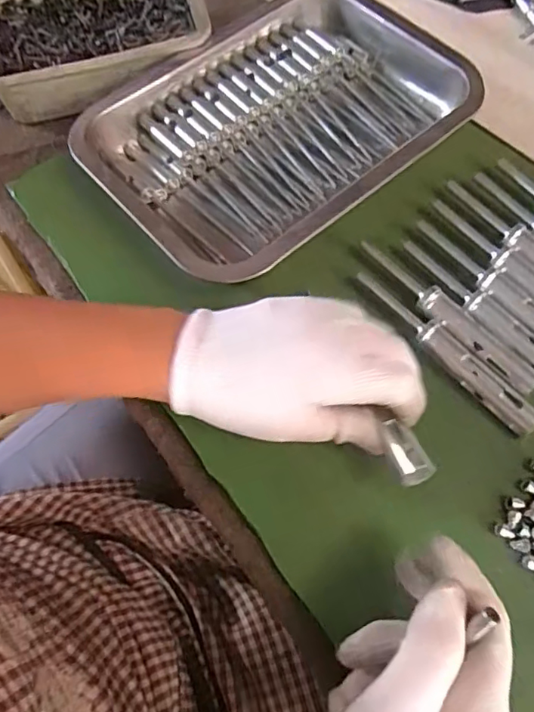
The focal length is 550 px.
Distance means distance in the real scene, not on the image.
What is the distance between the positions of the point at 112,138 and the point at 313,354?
252 millimetres

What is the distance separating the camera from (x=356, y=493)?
1.009 ft

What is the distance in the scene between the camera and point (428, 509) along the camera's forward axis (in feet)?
0.988

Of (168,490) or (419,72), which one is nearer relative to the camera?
(419,72)

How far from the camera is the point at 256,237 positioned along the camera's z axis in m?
0.397

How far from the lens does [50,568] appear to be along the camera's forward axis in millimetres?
367

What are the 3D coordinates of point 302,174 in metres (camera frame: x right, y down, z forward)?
(0.027, -0.131, 0.418)

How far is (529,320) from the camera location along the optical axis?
0.337 metres

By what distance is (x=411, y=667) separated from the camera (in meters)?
0.204

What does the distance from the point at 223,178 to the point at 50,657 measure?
1.062ft

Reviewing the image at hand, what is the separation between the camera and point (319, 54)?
446 millimetres

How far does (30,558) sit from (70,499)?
0.050 meters

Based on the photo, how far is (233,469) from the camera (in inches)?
12.58

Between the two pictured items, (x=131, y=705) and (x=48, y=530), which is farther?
(x=48, y=530)

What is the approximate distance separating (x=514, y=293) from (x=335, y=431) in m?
0.155

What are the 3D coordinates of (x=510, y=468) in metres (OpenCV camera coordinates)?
(0.142, 0.066, 0.311)

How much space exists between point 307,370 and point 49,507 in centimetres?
24.7

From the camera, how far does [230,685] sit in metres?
0.356

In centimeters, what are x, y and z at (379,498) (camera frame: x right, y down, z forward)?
(6.4, 8.1, 30.4)

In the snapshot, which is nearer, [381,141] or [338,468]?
[338,468]

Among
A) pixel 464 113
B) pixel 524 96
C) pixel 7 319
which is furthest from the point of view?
pixel 524 96

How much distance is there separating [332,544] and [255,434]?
7.4cm

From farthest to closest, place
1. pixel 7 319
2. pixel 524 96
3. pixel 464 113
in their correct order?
pixel 524 96
pixel 464 113
pixel 7 319
